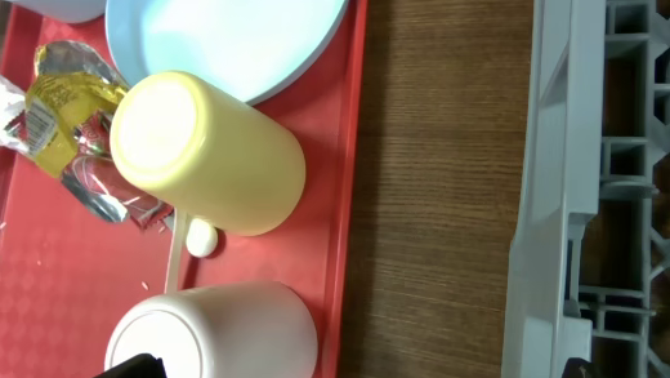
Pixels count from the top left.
From the camera's view, which side of the yellow cup at x=204, y=152 should you push, left or right, to slide it away from the yellow wrapper at x=67, y=97? -> left
In pixel coordinates, is x of the yellow cup at x=204, y=152 minus x of the yellow wrapper at x=67, y=97 negative or positive? -> positive
